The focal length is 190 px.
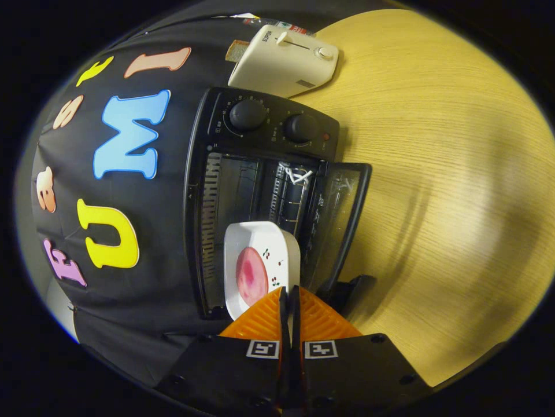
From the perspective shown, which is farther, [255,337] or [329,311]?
[329,311]

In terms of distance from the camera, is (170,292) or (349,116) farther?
(170,292)

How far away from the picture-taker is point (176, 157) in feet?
1.80

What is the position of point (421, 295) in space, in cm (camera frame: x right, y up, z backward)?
(13.5, -9.6, -11.8)

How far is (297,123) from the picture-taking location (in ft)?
0.60

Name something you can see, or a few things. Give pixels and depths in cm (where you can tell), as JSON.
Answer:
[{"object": "wooden table", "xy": [451, 174], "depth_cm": 10.5}, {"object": "white pop-up toaster", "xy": [285, 60]}, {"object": "wire rack", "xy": [289, 197]}, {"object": "white square dish", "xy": [273, 243]}, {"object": "black toaster oven", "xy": [208, 191]}]

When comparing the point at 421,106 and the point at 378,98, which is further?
the point at 378,98

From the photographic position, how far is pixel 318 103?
10.67 inches

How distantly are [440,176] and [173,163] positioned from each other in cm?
68.0

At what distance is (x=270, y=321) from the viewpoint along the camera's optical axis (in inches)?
3.59

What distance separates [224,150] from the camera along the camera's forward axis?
0.575 feet

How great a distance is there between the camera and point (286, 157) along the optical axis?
204 millimetres

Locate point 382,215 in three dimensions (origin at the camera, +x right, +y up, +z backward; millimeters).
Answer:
(109, -8, -172)

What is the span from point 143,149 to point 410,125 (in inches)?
27.95

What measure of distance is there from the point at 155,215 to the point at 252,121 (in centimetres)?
57.9

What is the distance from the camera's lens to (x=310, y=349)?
0.183ft

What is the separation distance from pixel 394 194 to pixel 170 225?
66.8cm

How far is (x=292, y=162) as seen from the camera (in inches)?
8.31
